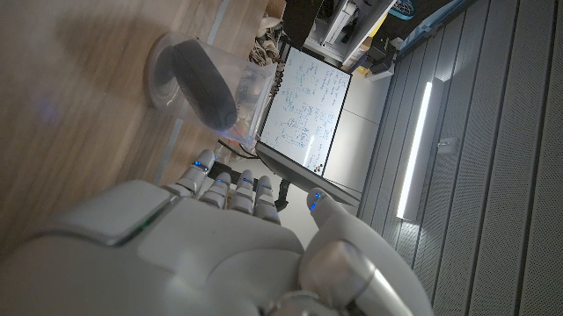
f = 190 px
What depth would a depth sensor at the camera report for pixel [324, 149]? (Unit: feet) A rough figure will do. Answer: Approximately 7 ft
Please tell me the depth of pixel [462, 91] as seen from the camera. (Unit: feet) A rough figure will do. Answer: Approximately 5 ft
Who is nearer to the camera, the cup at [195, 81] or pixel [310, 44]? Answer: The cup at [195, 81]
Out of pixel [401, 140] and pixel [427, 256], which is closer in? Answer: Pixel [427, 256]
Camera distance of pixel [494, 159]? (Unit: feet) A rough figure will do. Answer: Approximately 4 ft
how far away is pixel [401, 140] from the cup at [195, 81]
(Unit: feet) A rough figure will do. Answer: Approximately 8 ft
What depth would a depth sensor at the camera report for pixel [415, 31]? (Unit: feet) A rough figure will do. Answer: Approximately 7 ft
